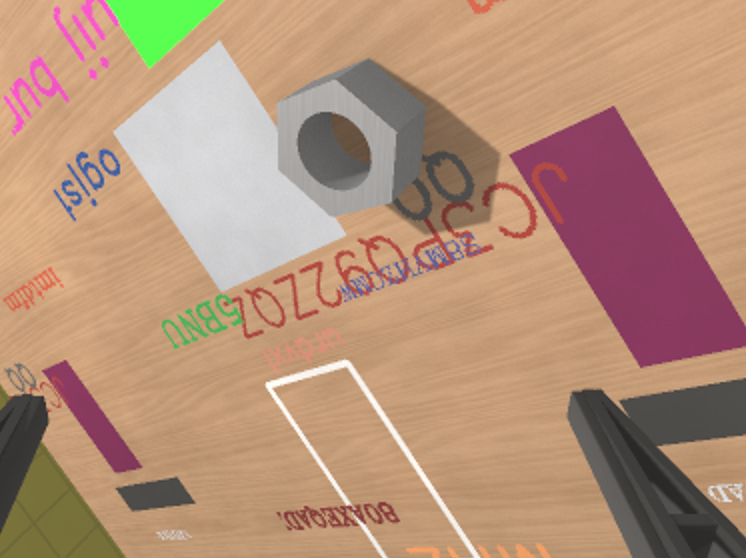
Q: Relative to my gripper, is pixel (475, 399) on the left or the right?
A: Right
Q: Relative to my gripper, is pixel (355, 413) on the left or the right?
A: Right
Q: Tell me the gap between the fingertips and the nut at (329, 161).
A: About 11.6 cm
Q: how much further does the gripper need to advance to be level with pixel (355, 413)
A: About 12.9 cm
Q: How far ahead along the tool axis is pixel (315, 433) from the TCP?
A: About 14.0 cm
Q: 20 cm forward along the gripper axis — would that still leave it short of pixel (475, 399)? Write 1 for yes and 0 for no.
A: 0
